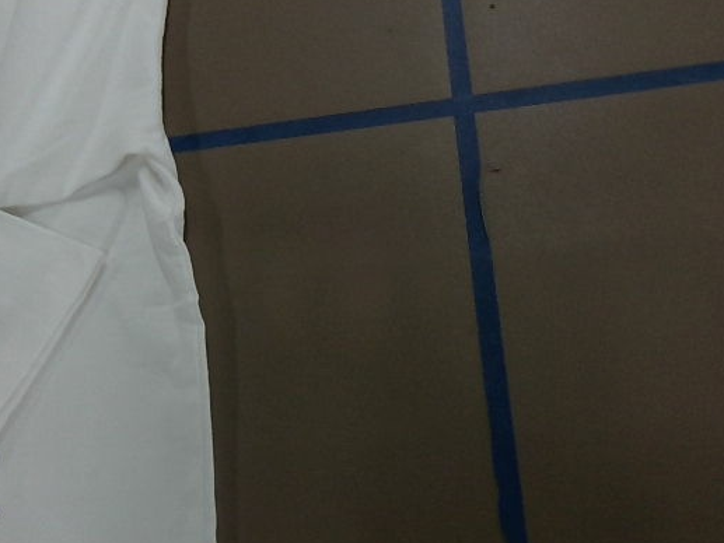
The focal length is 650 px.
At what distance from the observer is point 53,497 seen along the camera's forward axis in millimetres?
290

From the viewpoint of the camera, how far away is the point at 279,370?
29.2 cm

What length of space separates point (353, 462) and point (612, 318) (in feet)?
0.411

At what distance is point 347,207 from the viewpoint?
0.311m

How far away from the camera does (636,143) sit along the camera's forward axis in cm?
29.9

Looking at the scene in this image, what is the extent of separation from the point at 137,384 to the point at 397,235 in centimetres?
13.8

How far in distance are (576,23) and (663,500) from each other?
22.4cm

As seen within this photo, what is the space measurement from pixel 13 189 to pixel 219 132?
0.378 ft

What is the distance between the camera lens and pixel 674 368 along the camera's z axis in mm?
267

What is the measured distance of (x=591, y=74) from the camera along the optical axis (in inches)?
12.31

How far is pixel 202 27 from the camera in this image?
0.360 meters

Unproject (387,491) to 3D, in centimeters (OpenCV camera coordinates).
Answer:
(1.0, 9.1, 27.0)

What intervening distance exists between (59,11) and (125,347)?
0.665ft

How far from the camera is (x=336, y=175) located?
31.8 cm

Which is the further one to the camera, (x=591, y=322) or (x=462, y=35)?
(x=462, y=35)

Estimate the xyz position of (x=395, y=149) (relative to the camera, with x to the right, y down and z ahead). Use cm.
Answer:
(1.7, -6.0, 31.7)

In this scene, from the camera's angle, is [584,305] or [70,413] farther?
[70,413]

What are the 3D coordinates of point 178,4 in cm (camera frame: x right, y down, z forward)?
(-10.6, -15.5, 36.8)

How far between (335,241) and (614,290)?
0.126 meters

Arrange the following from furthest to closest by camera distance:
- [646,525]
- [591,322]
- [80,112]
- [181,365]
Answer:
[80,112] > [181,365] > [591,322] > [646,525]

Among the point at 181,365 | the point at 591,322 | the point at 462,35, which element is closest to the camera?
the point at 591,322

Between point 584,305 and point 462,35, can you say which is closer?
point 584,305

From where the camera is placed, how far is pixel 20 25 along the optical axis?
1.195 feet
